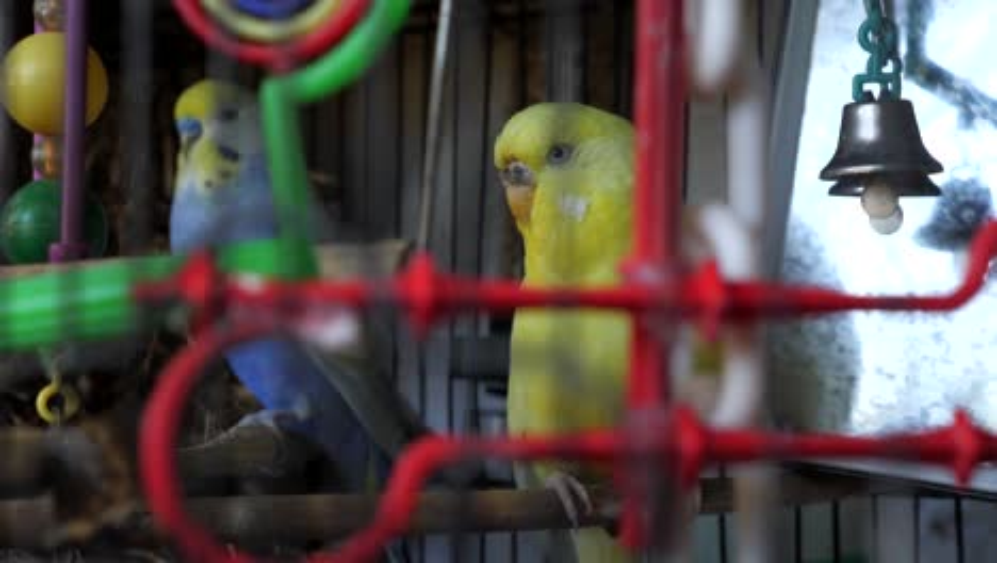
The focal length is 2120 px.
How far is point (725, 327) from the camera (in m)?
0.335
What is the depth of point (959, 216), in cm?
63.5
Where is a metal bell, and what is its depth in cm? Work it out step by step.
Position in the image: (880, 152)
Edges: (838, 139), (940, 169)
Apparent size = √((940 - 838)² + (169 - 139)²) = 106 px
Physical size ≈ 2.9 cm
Distance from the camera = focal length · physical size / apparent size = 2120 · 2.9 / 106 = 58.0 cm
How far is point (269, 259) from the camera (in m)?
0.350
